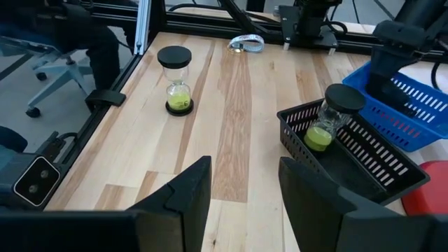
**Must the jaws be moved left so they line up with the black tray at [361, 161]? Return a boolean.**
false

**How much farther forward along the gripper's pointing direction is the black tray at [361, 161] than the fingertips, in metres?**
0.189

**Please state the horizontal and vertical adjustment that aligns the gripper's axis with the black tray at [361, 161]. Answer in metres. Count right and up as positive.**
0.184, -0.102

